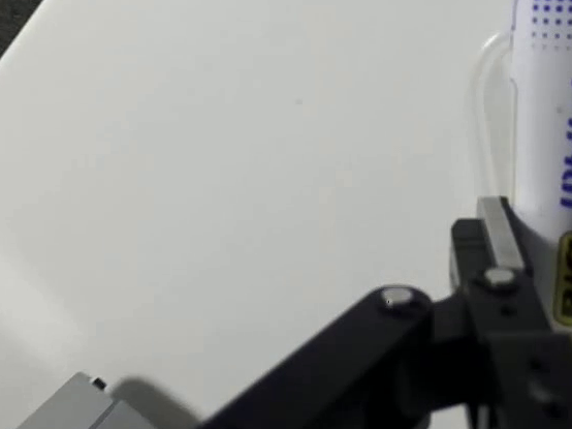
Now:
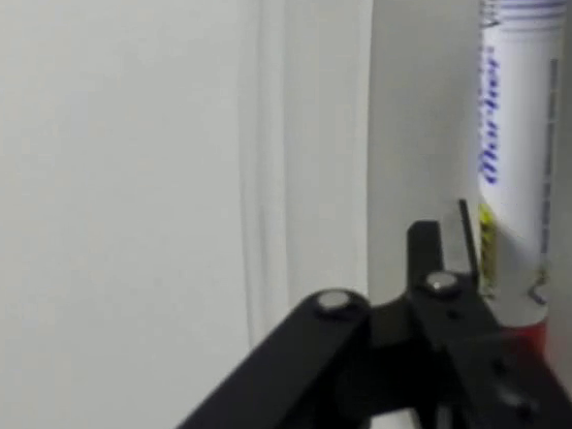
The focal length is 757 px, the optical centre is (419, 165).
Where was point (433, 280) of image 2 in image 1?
on the gripper
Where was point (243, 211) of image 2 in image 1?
hidden
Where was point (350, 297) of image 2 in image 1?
on the gripper
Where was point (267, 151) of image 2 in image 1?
hidden
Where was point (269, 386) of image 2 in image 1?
on the gripper
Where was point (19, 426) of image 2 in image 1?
out of view
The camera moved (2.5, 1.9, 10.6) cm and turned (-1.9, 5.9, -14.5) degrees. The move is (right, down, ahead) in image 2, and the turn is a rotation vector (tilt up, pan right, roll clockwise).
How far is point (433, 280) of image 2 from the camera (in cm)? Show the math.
In image 1: it moves with the camera, so can't triangulate
Estimated depth ≈ 12.9 cm
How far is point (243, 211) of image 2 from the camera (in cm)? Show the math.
In image 1: hidden, so can't triangulate
Estimated depth ≈ 21.8 cm
